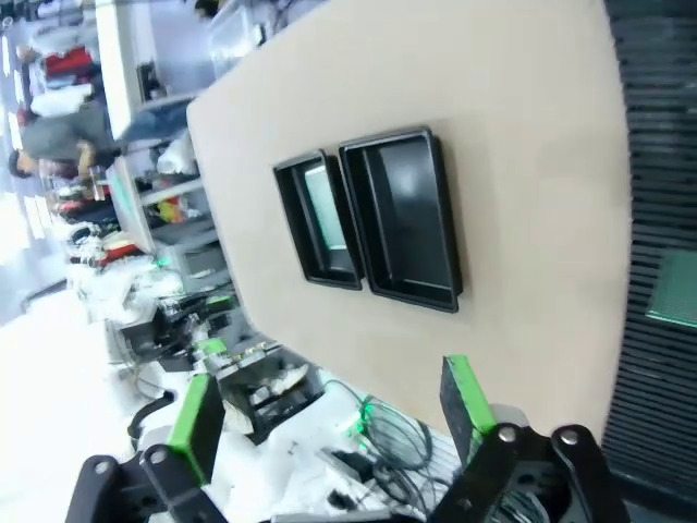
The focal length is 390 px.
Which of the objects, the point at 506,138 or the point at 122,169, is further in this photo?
the point at 122,169

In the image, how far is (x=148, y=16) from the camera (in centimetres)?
323.2

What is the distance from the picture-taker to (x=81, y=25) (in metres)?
3.077

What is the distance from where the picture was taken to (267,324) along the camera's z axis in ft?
3.028

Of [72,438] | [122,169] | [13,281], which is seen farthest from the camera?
[13,281]

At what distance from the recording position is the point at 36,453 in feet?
9.186

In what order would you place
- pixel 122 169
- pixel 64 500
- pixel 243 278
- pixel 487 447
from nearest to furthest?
1. pixel 487 447
2. pixel 243 278
3. pixel 122 169
4. pixel 64 500

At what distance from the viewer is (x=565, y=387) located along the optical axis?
13.62 inches

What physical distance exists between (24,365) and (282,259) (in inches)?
150.58

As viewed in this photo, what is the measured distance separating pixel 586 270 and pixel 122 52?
1864 millimetres

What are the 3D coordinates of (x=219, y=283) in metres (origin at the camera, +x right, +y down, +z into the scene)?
(-0.875, 0.100, 2.579)

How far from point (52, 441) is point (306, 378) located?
9.229ft

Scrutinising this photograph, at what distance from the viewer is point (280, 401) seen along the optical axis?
3479mm

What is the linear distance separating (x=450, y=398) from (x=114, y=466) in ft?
0.347

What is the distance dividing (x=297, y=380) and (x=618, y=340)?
9.895 feet

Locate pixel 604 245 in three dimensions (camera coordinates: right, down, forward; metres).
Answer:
(0.206, -0.019, 0.272)

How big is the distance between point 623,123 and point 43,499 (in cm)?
476.8

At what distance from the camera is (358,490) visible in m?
1.133

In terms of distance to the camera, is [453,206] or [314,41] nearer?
[453,206]

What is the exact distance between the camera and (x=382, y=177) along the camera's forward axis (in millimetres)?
443

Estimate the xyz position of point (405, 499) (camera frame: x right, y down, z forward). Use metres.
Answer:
(0.166, 0.671, 1.010)

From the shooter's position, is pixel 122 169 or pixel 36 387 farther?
pixel 36 387

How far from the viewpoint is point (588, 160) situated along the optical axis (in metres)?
0.258
